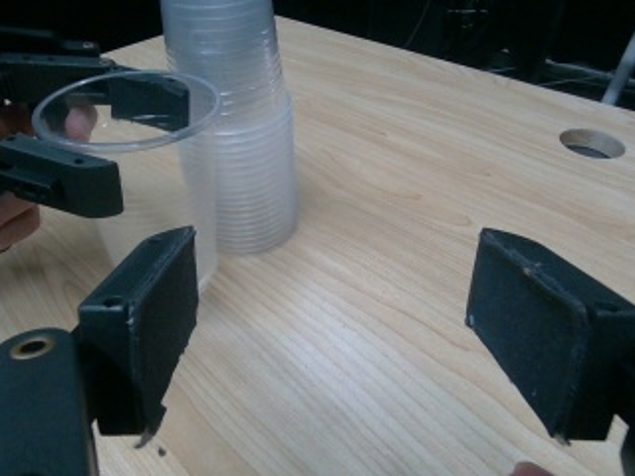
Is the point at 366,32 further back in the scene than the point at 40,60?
Yes.

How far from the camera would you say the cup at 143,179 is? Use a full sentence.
Seen from the camera, the cup at 143,179 lies at a depth of 16.0 centimeters.

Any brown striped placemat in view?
No.

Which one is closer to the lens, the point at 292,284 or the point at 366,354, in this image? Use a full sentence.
Checking the point at 292,284 against the point at 366,354, the one with less depth is the point at 366,354.

